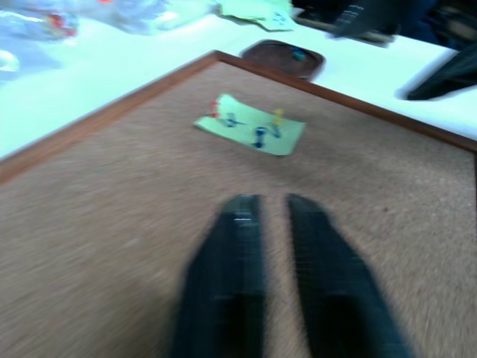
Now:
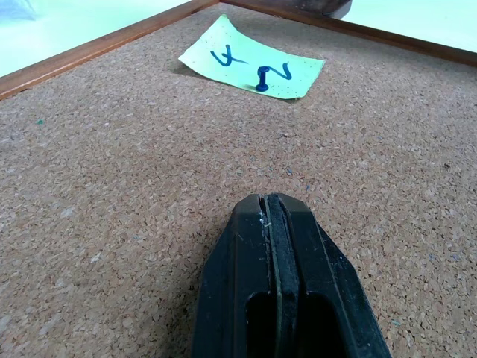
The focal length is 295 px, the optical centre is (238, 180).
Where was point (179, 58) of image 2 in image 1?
[196, 121]
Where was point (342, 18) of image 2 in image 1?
[317, 78]
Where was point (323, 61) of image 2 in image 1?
[304, 123]
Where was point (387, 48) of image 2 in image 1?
[350, 111]
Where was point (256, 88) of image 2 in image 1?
[254, 145]
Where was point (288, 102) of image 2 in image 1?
[279, 157]
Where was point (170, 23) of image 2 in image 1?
[181, 81]
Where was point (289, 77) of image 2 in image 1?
[279, 137]
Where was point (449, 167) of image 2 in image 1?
[388, 209]
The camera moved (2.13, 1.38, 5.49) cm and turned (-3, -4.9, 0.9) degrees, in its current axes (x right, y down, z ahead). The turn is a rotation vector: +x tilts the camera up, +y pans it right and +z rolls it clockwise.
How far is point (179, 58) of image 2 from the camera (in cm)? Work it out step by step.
In image 1: (196, 121)
Lens distortion: small
Without the rotation = (196, 121) rotated by (3, 4.9, -0.9) degrees = (220, 106)
Shift in y = 106 - 58 = 48 px
Pixels from centre = 106 - 180 = -74 px
Depth = (focal length * move down - pixels from centre * move ahead) / shift = (295 * 1.38 - (-74) * 5.49) / 48 = (407.1 - (-406.26)) / 48 = 813.36 / 48 = 16.9 cm
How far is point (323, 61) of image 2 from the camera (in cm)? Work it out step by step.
In image 1: (304, 123)
Lens distortion: small
Without the rotation = (304, 123) rotated by (3, 4.9, -0.9) degrees = (331, 104)
Shift in y = 104 - 61 = 43 px
Pixels from centre = 104 - 180 = -76 px
Depth = (focal length * move down - pixels from centre * move ahead) / shift = (295 * 1.38 - (-76) * 5.49) / 43 = (407.1 - (-417.24)) / 43 = 824.34 / 43 = 19.2 cm
